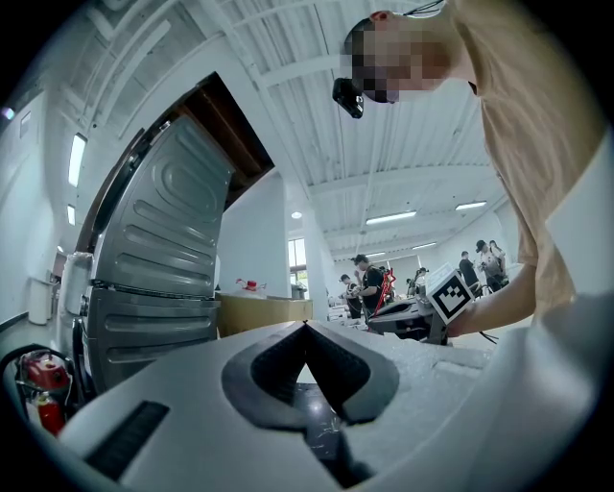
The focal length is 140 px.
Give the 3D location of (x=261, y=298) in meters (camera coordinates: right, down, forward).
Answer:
(-0.295, 0.332, 0.898)

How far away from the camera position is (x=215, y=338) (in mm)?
531

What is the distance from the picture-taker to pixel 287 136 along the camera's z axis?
4.634 ft

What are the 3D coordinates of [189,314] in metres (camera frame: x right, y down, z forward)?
(-0.457, 0.262, 0.445)

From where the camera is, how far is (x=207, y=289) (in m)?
0.566

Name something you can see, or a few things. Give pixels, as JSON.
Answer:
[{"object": "stick", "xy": [388, 288]}]

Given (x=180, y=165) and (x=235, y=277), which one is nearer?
(x=180, y=165)

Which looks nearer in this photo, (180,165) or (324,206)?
(180,165)

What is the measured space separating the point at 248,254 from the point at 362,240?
12.008ft

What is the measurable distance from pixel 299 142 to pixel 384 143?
1187mm

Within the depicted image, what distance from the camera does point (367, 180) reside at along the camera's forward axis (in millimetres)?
2121

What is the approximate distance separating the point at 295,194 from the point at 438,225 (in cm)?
450.9

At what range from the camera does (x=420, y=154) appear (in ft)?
5.667

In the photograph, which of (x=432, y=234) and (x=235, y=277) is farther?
(x=432, y=234)

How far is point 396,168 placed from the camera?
2.051m

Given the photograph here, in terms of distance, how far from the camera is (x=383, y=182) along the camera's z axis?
6.805 feet

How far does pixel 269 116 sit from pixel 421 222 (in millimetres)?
4180

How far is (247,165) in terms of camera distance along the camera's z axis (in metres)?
1.608
